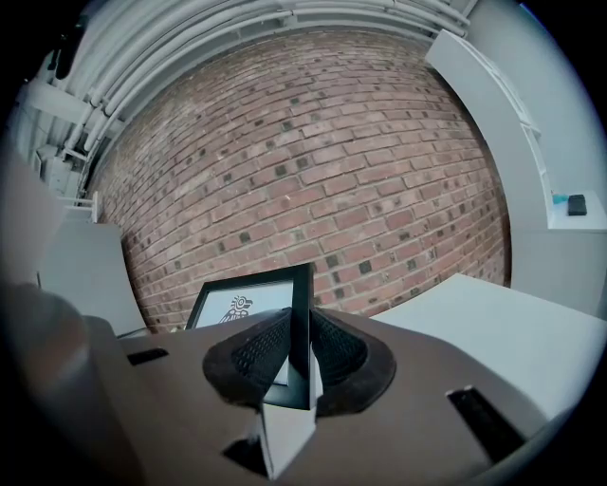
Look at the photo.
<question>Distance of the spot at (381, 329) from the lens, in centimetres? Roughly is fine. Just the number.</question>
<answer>7</answer>
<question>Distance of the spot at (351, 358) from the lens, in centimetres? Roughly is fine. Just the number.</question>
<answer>6</answer>
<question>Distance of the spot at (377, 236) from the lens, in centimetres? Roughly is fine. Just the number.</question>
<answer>45</answer>
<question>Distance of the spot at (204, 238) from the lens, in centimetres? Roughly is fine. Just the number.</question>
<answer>49</answer>
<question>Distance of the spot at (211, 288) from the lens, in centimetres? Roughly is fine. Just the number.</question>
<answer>14</answer>
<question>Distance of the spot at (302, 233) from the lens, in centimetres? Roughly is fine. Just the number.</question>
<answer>47</answer>
